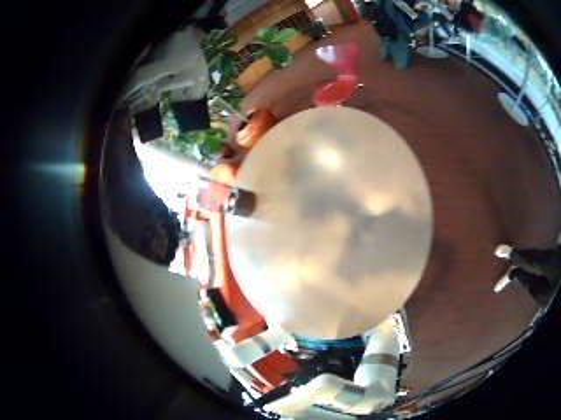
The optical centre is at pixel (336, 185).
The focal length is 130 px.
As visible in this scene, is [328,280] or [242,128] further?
[242,128]

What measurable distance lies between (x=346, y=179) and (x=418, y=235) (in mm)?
234

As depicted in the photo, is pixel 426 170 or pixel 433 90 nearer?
pixel 426 170

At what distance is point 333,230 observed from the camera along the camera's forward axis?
34.3 centimetres

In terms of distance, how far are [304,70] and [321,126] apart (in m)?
3.369

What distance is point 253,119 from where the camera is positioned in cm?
145.2

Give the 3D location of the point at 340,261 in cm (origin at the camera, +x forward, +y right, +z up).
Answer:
(31.0, 1.0, -19.9)

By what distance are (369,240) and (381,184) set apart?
14.3 cm

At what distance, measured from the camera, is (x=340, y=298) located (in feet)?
0.906

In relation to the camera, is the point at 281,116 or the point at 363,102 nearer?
the point at 363,102

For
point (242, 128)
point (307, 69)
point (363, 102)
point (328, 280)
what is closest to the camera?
point (328, 280)

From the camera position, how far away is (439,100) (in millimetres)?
1073

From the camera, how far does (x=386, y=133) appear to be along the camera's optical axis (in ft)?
1.170

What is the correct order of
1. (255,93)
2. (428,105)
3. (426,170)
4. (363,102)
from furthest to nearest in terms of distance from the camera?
1. (255,93)
2. (363,102)
3. (428,105)
4. (426,170)

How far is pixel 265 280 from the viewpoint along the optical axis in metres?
0.376

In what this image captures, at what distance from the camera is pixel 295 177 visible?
448 mm

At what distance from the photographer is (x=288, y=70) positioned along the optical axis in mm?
3014

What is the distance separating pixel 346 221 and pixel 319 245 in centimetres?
10.4

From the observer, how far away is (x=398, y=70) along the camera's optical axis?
56.43 inches

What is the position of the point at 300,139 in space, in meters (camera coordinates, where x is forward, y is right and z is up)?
(0.499, -0.145, 0.184)

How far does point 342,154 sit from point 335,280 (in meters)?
0.360

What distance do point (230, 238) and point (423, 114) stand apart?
186.1 centimetres

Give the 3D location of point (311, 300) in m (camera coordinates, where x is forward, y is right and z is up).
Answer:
(0.301, -0.075, -0.337)
